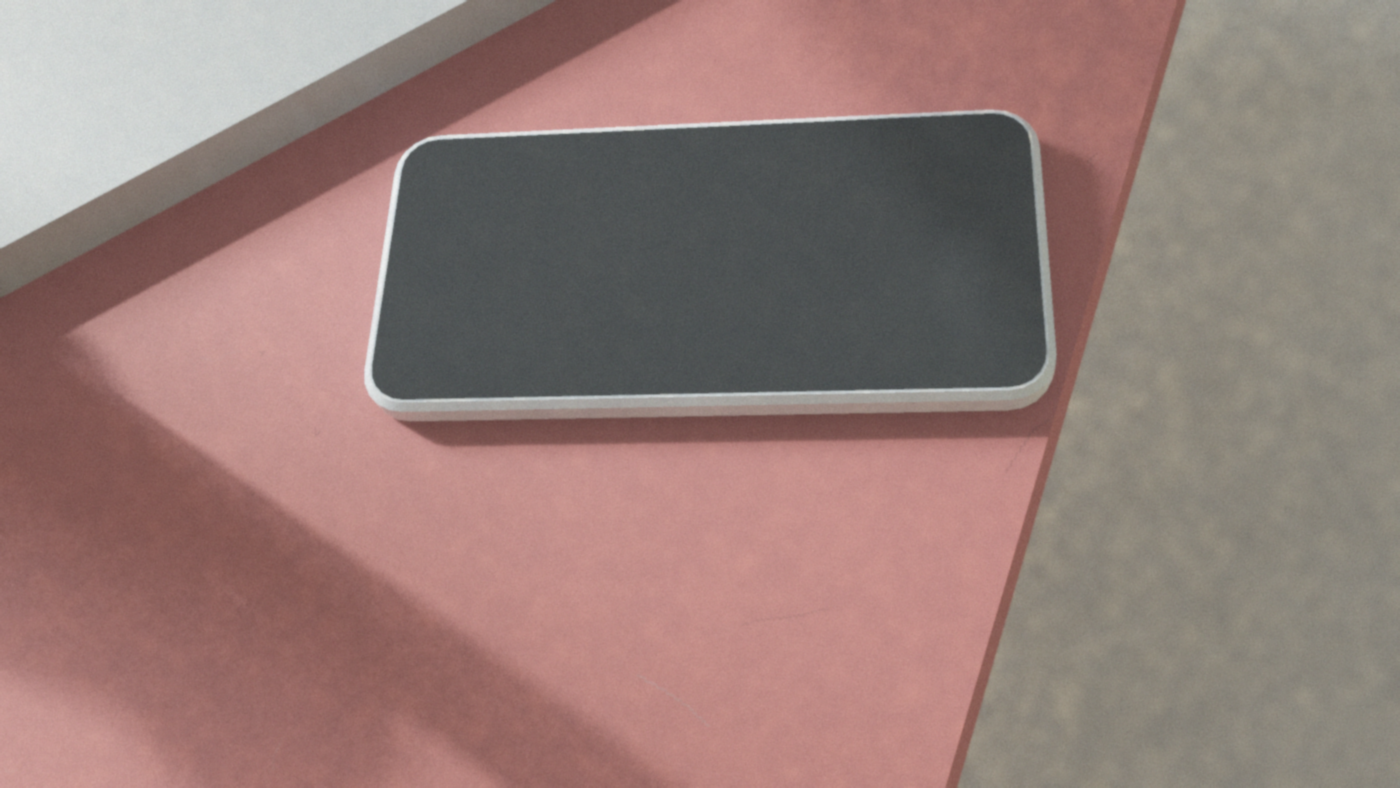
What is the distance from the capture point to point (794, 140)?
294mm

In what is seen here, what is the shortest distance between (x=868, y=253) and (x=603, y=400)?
0.06m

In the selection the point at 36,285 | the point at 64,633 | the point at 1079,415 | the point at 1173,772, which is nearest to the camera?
the point at 64,633

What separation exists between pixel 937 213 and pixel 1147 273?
96.6cm

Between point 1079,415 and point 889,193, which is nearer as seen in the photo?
point 889,193

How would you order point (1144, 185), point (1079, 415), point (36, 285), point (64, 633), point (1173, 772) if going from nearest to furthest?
point (64, 633), point (36, 285), point (1173, 772), point (1079, 415), point (1144, 185)

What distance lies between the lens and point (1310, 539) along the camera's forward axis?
3.506 feet

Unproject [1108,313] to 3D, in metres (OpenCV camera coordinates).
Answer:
(0.355, -0.070, 1.172)

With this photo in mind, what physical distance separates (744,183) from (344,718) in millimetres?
137

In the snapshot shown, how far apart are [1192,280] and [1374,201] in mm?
177

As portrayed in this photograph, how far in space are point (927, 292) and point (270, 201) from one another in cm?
15.4

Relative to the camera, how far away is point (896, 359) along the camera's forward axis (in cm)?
26.9

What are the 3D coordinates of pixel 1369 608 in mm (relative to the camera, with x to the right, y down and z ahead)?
(516, 165, 1041)

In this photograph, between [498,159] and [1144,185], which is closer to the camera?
[498,159]

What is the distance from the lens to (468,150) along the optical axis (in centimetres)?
30.4

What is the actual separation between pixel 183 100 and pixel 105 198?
2.9cm

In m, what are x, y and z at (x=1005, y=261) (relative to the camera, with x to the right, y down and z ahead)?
(0.062, -0.027, 0.275)

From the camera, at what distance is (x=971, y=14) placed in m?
0.31

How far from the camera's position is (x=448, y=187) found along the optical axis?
0.30 m

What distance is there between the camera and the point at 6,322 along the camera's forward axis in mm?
312

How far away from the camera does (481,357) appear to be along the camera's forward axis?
0.28 meters

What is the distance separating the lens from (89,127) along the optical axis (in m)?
0.31
